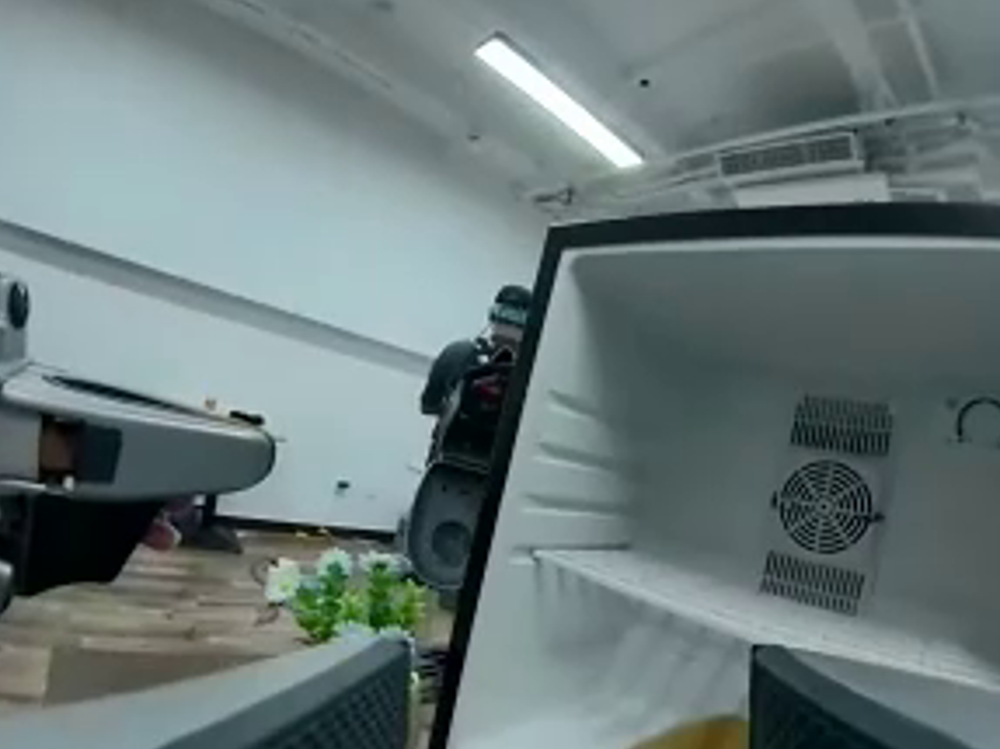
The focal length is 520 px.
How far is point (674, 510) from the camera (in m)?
0.517
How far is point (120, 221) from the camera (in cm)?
238.8
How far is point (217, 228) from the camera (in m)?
2.777
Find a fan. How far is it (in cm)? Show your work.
Position in the image: (824, 503)
Edge pixels: (793, 474), (860, 541)
Apparent span = √((860 − 793)² + (541 − 474)²) = 95 px
Real span ≈ 8.3 cm
Depth = focal length × real span ÷ apparent span = 520 × 8.3 ÷ 95 = 45.4 cm
